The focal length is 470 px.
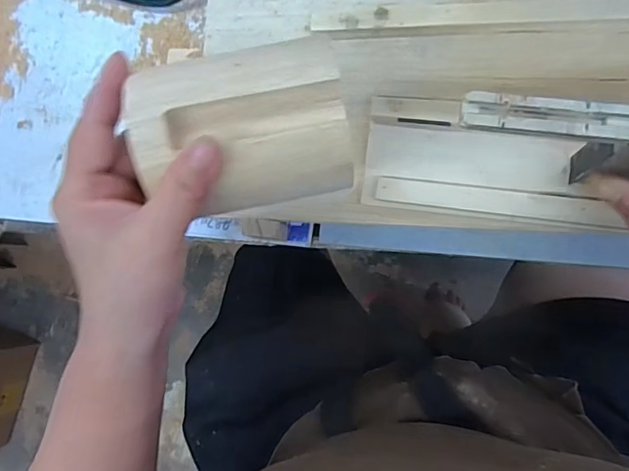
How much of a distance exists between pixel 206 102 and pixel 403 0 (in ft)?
0.670

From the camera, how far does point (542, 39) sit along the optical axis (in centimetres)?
32.4

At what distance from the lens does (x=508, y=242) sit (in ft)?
1.130

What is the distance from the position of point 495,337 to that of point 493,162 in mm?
210

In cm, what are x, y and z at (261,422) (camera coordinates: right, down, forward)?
(-4.5, 15.8, 39.4)

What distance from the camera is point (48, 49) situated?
0.426m

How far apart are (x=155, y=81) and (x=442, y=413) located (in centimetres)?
26.9

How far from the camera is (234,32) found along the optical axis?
36.5 centimetres

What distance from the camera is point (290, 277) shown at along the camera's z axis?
0.504m

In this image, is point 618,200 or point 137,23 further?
point 137,23

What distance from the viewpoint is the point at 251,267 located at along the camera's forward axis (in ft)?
1.733

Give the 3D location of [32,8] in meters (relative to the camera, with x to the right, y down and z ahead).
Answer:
(-0.254, -0.204, 0.431)

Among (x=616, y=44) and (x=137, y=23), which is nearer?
(x=616, y=44)

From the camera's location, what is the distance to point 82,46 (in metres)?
0.421

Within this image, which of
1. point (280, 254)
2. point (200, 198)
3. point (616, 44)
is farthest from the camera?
point (280, 254)

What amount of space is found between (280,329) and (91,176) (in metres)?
0.284

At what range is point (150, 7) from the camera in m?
0.417

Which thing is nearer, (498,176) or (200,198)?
(200,198)

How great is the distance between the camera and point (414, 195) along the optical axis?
317mm

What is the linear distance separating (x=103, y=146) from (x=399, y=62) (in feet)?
0.701

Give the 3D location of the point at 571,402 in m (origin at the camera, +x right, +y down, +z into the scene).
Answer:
(0.207, 0.135, 0.376)

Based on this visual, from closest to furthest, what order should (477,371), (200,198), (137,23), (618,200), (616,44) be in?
1. (200,198)
2. (618,200)
3. (616,44)
4. (477,371)
5. (137,23)

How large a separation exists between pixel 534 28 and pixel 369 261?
0.736 meters
